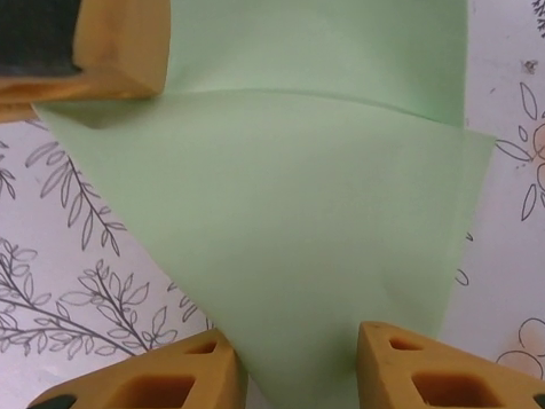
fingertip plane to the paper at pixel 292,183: 2.8 cm
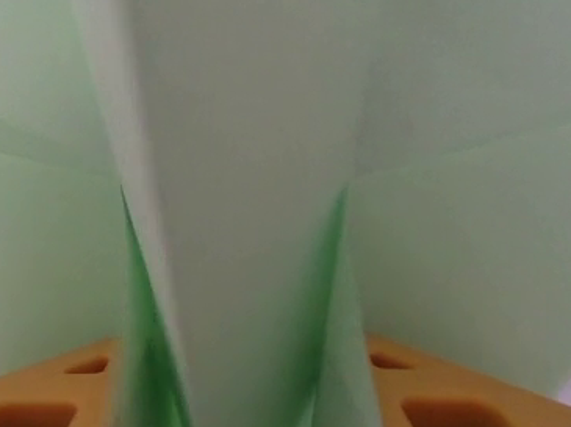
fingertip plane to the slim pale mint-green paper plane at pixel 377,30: 1.7 cm
